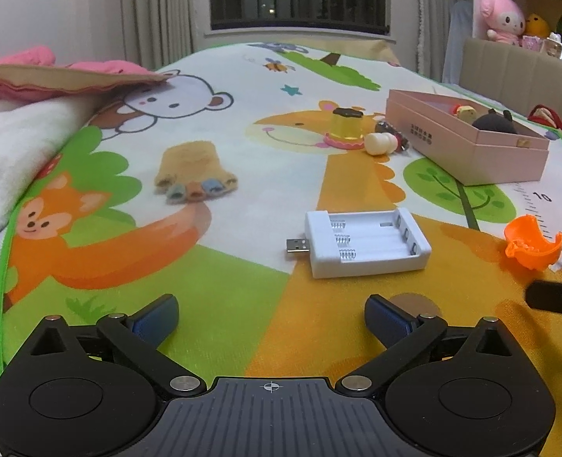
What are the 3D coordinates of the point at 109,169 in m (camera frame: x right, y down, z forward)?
(-0.192, -0.067, 0.283)

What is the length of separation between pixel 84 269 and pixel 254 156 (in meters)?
0.214

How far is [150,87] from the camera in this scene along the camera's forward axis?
459 mm

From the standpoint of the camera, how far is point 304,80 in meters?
0.593

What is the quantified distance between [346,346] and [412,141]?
1.074 ft

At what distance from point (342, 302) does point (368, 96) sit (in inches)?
22.75

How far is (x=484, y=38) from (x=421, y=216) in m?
1.721

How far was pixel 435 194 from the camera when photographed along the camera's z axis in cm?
25.7

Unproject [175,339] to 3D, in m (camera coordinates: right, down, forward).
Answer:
(-0.053, 0.057, 0.134)

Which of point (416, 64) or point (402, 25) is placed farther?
point (416, 64)

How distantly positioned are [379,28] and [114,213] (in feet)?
7.896

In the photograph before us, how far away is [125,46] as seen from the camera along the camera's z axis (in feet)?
4.931

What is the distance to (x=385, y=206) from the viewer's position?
236 millimetres

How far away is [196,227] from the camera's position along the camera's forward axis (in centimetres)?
21.6

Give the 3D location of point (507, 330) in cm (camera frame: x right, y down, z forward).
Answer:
(7.8, 3.5, 7.2)

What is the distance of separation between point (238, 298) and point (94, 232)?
14.2 cm

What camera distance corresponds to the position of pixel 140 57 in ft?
5.195

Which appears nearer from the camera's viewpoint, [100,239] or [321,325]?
[321,325]

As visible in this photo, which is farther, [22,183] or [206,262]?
[22,183]

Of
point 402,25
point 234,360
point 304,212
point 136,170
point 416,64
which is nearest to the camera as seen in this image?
point 234,360

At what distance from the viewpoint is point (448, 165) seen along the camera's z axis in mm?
300

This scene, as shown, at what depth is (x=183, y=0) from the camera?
1411 millimetres

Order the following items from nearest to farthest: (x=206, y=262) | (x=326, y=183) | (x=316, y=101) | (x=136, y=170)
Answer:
(x=206, y=262) → (x=326, y=183) → (x=136, y=170) → (x=316, y=101)
